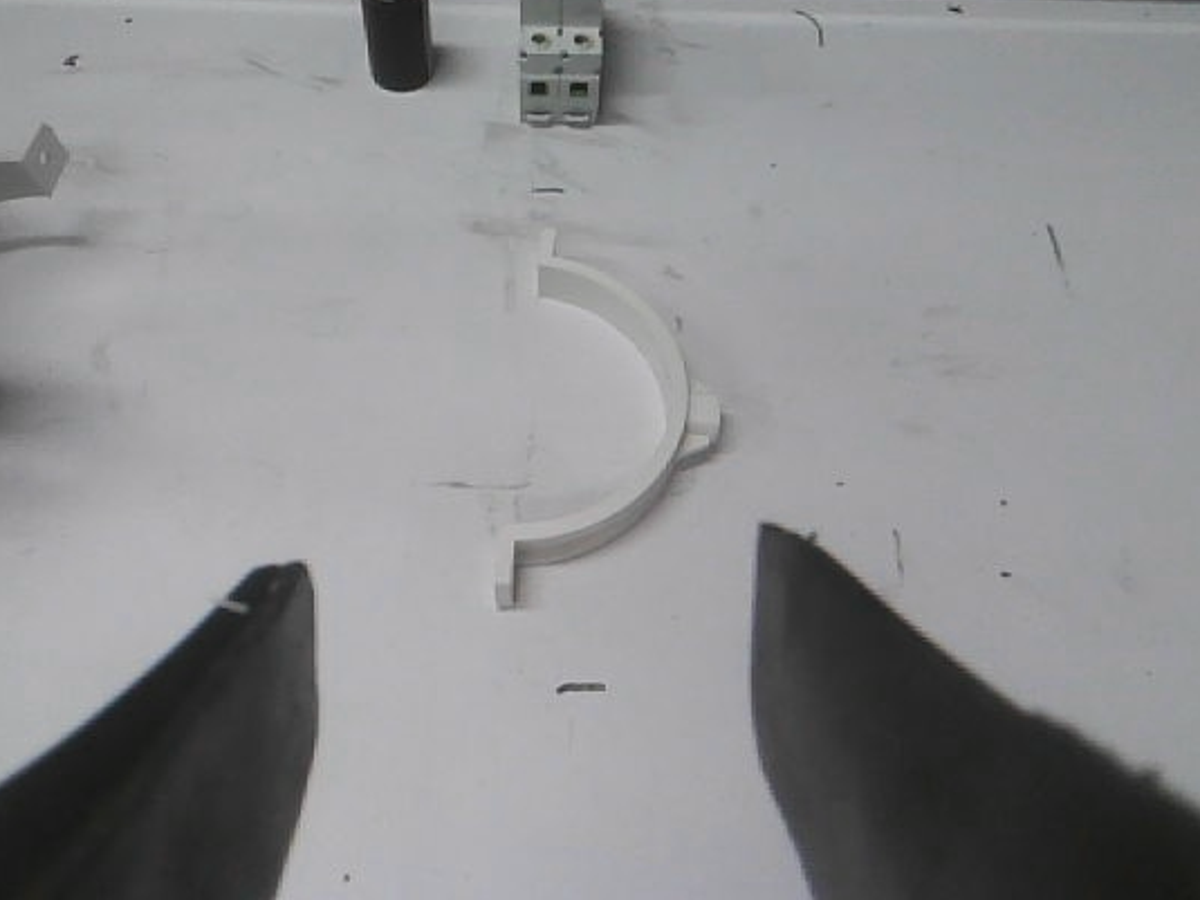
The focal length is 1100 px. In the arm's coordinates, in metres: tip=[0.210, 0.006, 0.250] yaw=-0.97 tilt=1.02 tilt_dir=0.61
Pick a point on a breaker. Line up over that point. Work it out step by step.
Breaker: pixel (564, 21)
Spot straight below the gripper: below the picture
Offset right in the picture ~ 0.013 m
Offset up in the picture ~ 0.344 m
Picture right, in the arm's axes = (cos(yaw), sin(yaw)) = (cos(-0.97), sin(-0.97)) = (0.565, -0.825)
Picture up, in the arm's axes = (-sin(yaw), cos(yaw)) = (0.825, 0.565)
Move = offset right * picture right + offset up * picture up = 0.013 * (0.565, -0.825) + 0.344 * (0.825, 0.565) = (0.291, 0.184) m
Target = tip + move = (0.210, 0.006) + (0.291, 0.184) = (0.501, 0.190) m
Length of the move = sqrt(0.291**2 + 0.184**2) = 0.344 m
Lined up already (within 0.02 m)? 0.344 >= 0.02, so no
